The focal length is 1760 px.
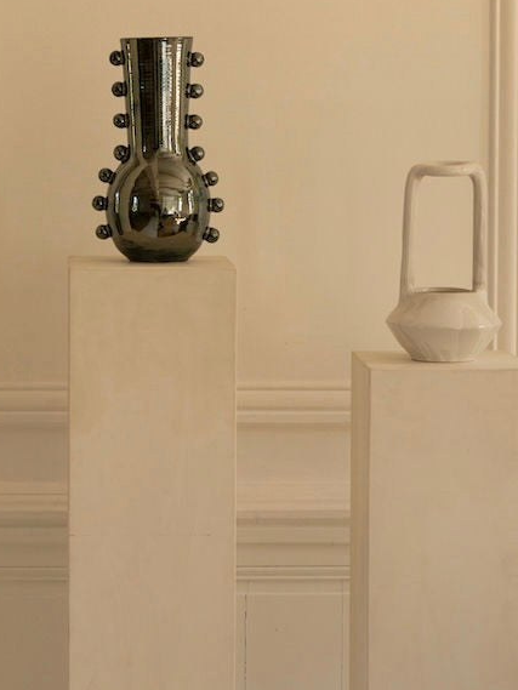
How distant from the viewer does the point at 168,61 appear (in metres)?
2.78

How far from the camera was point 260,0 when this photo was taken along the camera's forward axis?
123 inches

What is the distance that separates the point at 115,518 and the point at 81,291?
358 mm

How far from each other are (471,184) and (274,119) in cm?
38

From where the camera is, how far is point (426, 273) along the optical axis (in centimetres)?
320

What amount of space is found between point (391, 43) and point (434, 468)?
830mm

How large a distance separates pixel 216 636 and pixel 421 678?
0.33 m

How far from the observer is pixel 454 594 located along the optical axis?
278 cm

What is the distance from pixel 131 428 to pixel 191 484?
13 cm

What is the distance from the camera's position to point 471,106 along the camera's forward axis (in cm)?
317

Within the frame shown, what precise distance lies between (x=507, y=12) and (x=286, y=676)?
1261mm

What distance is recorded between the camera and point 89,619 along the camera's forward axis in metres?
2.75

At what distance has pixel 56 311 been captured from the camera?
3.15 metres

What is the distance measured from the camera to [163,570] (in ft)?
9.01

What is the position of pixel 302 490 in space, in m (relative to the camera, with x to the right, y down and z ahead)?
(0.08, 0.26, 3.19)

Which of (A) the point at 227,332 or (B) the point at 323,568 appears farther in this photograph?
(B) the point at 323,568

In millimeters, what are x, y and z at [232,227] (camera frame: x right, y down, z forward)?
(-48, -211, 3157)

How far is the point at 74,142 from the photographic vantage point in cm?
313

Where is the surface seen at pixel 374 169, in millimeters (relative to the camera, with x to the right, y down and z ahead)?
(207, -316, 3165)
